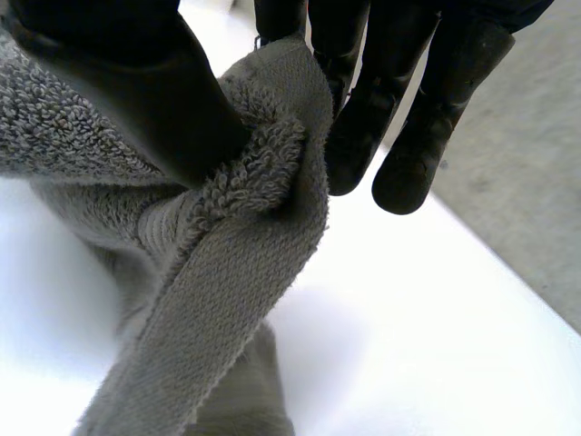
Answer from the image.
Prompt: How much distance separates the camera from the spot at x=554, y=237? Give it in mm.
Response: ~558mm.

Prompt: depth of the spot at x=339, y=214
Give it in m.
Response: ~0.504m.

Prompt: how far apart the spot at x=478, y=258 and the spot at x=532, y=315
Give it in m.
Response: ~0.111m.

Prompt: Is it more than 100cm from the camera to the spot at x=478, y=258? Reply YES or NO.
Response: NO.

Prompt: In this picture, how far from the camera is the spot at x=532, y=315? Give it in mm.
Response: ~543mm.

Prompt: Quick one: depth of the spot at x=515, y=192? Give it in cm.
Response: ~58.3cm.

